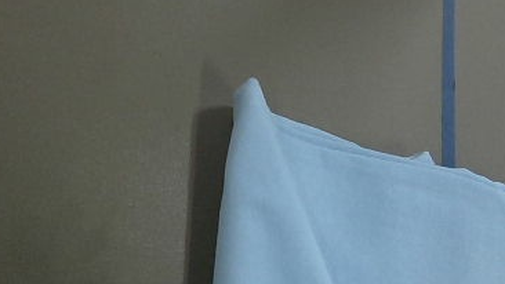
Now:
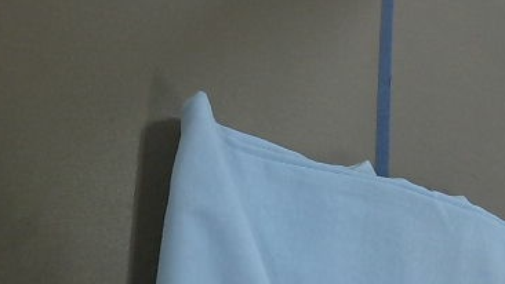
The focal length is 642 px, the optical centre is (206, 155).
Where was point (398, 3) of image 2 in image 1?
[458, 4]
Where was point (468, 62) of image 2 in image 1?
out of view
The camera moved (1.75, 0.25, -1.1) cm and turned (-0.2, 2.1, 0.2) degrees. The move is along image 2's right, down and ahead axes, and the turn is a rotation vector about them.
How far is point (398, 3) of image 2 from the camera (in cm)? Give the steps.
Match in image 1: (458, 4)
Lens distortion: small
With the camera's turn undone = (458, 4) rotated by (0.2, -2.1, -0.2) degrees = (431, 3)
Disparity in x = 431 - 398 = 33 px
Pixels from centre = 431 - 206 = 225 px
Depth = (focal length × move right - pixels from centre × move ahead) / disparity = (642 × 1.75 - 225 × (-1.1)) / 33 = (1123.5 - (-247.5)) / 33 = 1371 / 33 = 41.5 cm
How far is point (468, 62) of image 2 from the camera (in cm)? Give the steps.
Match in image 1: out of view, so can't triangulate
Depth by eye ≈ 42.8 cm
